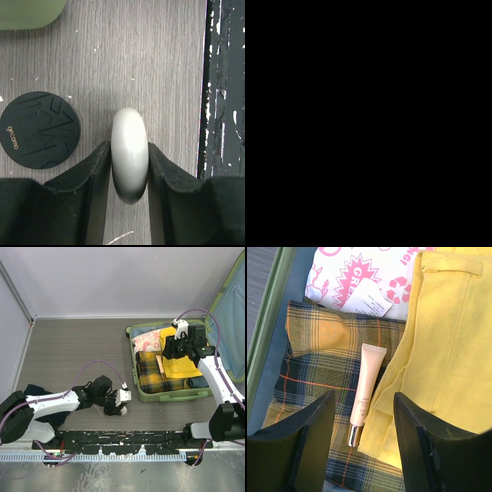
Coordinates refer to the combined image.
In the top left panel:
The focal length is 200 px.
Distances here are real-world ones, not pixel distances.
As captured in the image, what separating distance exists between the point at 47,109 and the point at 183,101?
0.12 metres

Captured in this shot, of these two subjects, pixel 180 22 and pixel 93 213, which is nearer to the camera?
pixel 93 213

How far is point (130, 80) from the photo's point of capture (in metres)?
0.19

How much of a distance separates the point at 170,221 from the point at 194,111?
14.9cm

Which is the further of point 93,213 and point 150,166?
point 150,166

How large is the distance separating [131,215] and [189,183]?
14.0 centimetres

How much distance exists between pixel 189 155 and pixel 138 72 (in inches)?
3.79

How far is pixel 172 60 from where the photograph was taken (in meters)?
0.19

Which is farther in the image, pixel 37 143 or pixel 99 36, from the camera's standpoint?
pixel 99 36

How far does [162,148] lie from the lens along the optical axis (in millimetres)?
195

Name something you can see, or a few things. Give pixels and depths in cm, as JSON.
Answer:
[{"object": "black round disc", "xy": [39, 130], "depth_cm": 15.9}, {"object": "green shell", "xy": [13, 13], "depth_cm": 13.3}]

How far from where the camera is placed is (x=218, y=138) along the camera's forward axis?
19.9cm

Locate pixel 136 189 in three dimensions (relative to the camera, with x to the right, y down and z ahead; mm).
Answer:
(8, 38, 112)

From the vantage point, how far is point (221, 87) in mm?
197

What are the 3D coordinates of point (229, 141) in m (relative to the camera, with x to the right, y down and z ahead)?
(0.109, 0.019, 0.199)

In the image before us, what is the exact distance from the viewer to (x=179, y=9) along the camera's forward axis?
0.19 metres

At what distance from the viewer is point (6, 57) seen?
0.596 ft

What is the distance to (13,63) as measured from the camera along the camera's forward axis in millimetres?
182
